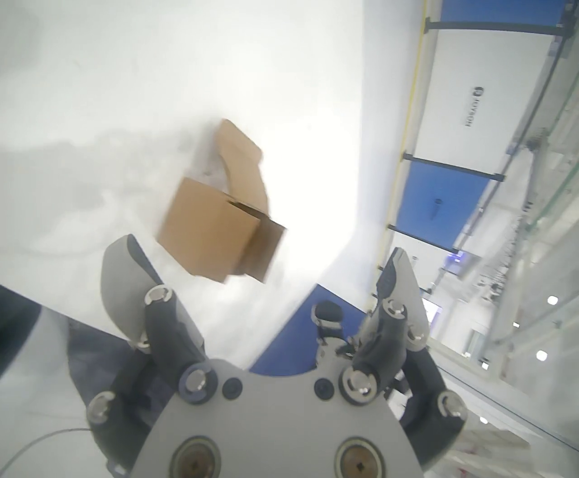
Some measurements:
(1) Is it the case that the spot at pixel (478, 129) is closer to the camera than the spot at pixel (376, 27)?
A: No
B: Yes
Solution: A
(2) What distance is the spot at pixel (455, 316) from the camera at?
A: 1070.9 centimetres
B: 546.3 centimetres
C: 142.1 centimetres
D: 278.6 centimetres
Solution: B
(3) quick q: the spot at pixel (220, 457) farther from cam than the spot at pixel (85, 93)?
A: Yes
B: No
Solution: B
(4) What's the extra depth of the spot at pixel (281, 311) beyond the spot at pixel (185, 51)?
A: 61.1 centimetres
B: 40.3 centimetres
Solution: B
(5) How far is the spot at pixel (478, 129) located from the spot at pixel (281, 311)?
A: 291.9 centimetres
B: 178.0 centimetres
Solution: A
